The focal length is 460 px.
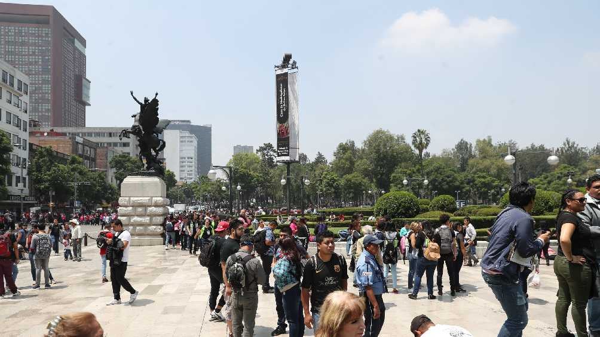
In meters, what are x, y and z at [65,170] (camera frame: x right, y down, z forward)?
(-31.21, 0.24, 61.69)

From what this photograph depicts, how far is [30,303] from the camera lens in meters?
10.0

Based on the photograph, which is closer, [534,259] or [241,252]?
[241,252]

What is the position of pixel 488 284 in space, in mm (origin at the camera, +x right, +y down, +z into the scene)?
(1949, 1198, 4793)

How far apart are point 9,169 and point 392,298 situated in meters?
47.1

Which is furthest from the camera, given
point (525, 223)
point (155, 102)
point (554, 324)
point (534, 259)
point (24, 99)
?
point (24, 99)

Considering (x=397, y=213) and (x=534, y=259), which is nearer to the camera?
(x=534, y=259)

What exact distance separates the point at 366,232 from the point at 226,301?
3909 mm

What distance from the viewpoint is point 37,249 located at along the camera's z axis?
1156 centimetres

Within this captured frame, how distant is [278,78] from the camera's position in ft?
132

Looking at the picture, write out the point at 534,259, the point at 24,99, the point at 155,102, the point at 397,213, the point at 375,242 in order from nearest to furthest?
the point at 375,242, the point at 534,259, the point at 155,102, the point at 397,213, the point at 24,99

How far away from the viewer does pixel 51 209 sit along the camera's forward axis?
56.8 meters

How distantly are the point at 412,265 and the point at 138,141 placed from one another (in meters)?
19.4

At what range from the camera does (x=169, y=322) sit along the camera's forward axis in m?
8.13

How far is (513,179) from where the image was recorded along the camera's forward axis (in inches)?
853

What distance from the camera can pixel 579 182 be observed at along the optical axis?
255 ft

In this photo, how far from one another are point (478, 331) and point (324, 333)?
539cm

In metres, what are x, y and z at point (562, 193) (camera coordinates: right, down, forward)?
(3.33, 0.32, 5.88)

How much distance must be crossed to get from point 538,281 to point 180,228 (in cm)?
1784

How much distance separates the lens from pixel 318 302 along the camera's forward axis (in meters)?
5.46

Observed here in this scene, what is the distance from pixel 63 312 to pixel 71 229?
14.0 meters

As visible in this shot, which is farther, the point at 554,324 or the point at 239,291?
the point at 554,324

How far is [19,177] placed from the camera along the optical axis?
6066 centimetres
